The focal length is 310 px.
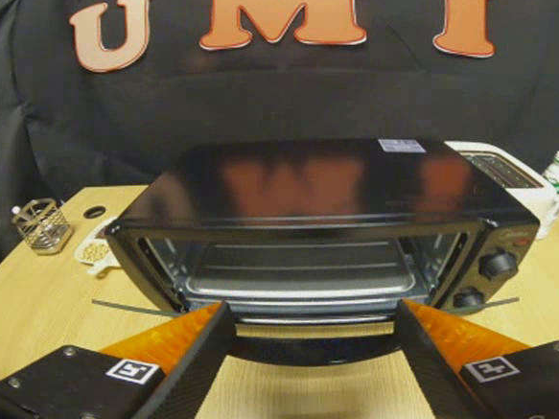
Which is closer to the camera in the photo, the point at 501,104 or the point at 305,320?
the point at 305,320

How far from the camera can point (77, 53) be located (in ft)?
2.37

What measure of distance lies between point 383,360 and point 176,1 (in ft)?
3.17

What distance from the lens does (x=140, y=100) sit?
81.3 cm

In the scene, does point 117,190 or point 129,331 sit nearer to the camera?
point 129,331

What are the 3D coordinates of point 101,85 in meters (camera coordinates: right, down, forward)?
(-0.572, -0.430, 0.792)

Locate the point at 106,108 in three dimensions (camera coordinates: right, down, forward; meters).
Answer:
(-0.558, -0.355, 0.839)

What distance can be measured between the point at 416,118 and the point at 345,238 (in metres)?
0.67

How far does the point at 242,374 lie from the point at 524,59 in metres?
1.01

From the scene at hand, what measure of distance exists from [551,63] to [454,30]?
34.1 centimetres

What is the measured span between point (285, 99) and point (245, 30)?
237 millimetres

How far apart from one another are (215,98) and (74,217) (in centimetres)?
52.4

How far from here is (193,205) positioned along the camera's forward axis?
0.27 m

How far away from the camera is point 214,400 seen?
0.28 metres

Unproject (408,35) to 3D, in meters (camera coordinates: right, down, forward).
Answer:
(0.303, -0.490, 0.608)

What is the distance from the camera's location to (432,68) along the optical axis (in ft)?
2.13

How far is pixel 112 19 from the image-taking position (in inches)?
25.76

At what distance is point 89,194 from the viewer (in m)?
0.85

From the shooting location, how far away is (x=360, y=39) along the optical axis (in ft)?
2.09

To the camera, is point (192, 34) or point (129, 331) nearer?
point (129, 331)

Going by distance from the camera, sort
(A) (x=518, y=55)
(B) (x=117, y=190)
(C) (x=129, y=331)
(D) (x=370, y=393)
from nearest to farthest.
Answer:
(D) (x=370, y=393)
(C) (x=129, y=331)
(A) (x=518, y=55)
(B) (x=117, y=190)

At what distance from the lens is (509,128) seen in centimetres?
69.7

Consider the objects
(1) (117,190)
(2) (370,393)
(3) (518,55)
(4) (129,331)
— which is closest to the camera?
(2) (370,393)
